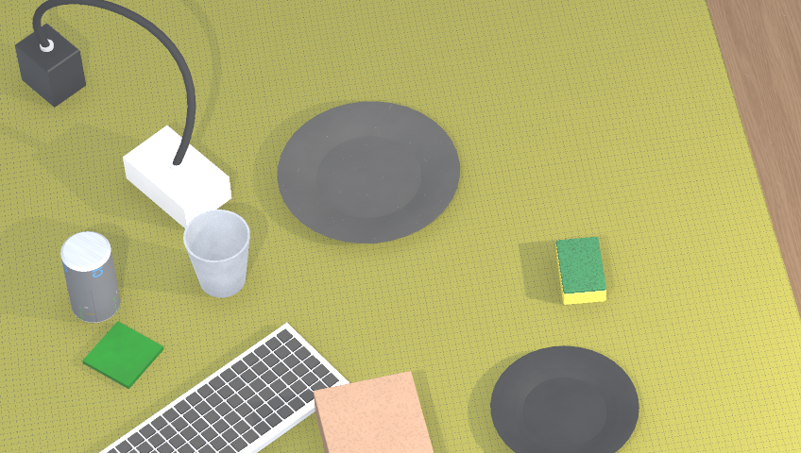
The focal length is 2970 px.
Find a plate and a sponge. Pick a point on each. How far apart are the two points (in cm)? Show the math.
Plate: pixel (564, 403), depth: about 385.2 cm
Sponge: pixel (581, 270), depth: about 395.0 cm
Offset in the image plane: about 17.4 cm
Depth offset = 395.0 - 385.2 = 9.8 cm
Total distance = sqrt(offset in the image plane^2 + depth offset^2) = sqrt(17.4^2 + 9.8^2) = 20.0 cm
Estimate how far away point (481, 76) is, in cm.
420.6
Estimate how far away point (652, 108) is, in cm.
415.9
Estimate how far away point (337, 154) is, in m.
4.123
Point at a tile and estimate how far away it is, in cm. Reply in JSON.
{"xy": [123, 355], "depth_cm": 392.0}
